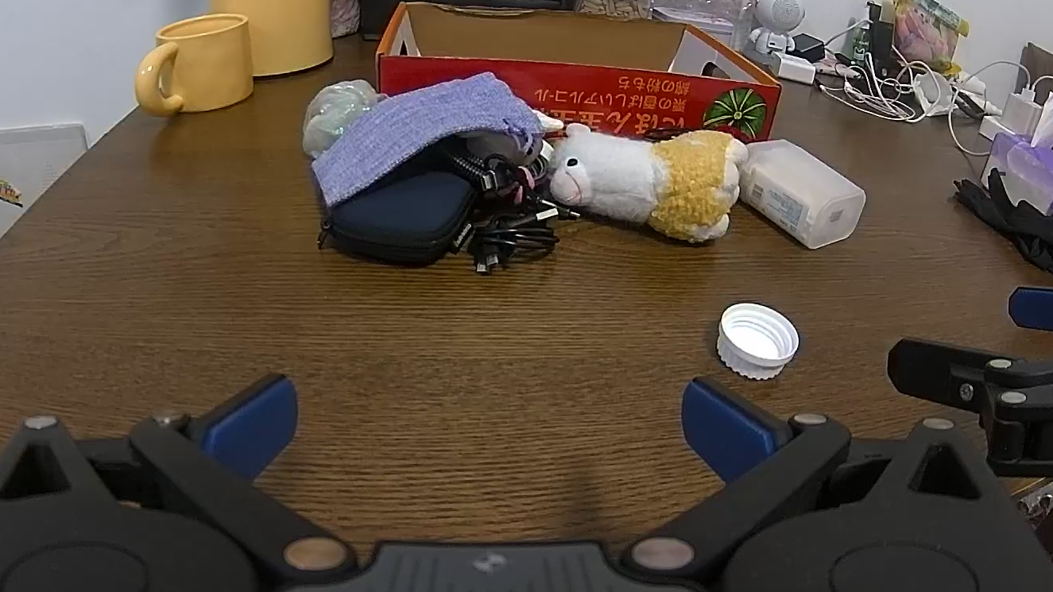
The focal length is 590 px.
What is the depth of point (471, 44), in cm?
62.9
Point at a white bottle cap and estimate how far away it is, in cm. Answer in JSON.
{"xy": [757, 343], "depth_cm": 25.6}
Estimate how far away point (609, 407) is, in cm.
24.3
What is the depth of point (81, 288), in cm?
27.9
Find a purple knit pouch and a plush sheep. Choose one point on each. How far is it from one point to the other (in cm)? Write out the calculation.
Purple knit pouch: pixel (404, 125), depth ≈ 34.6 cm
Plush sheep: pixel (678, 186), depth ≈ 32.8 cm
Offset in the image plane ≈ 16.4 cm
Depth offset = 34.6 - 32.8 = 1.8 cm
Straight-line distance = √(offset in the image plane² + depth offset²) = √(16.4² + 1.8²) = 16.5 cm
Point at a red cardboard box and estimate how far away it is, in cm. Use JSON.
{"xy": [607, 75], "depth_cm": 42.7}
